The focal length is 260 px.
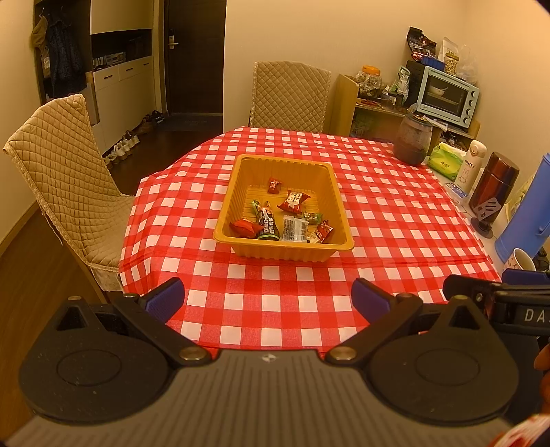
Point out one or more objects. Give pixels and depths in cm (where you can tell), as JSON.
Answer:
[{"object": "yellow ribbed plastic tray", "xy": [284, 249], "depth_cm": 40.0}, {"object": "dark green bar", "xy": [266, 222], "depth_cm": 47.9}, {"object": "clear packet", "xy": [294, 229]}, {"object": "red-and-white checked tablecloth", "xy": [309, 303], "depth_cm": 37.4}]

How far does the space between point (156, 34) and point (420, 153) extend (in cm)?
325.0

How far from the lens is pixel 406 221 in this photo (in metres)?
0.543

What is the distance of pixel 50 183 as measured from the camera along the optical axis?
62.4cm

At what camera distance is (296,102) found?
4.480 feet

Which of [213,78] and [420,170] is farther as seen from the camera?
[213,78]

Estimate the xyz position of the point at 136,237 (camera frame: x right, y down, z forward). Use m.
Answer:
(-0.278, 0.044, 0.492)

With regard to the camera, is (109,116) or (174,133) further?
(174,133)

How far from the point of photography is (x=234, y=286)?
389 millimetres

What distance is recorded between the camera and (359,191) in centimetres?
62.2

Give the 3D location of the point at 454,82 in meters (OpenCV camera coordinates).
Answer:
(1.127, -0.810, 1.078)

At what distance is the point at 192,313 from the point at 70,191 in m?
0.770

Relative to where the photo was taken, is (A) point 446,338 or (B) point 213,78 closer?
(A) point 446,338

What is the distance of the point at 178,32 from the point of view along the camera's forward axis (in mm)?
2502

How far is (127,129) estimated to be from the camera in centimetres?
240.5

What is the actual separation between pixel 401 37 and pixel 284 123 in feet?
3.378

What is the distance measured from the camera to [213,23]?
242.2cm

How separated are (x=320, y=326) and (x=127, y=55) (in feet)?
10.711
